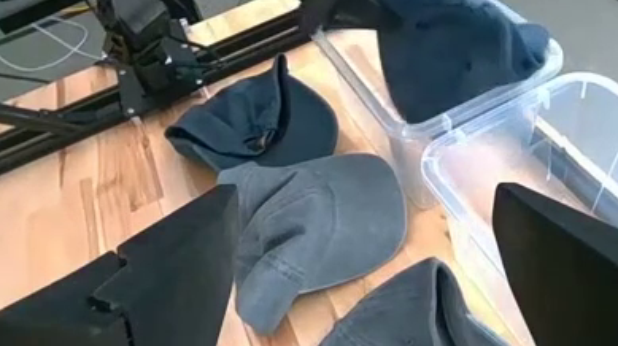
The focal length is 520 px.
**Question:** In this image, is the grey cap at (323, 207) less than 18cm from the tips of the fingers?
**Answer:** no

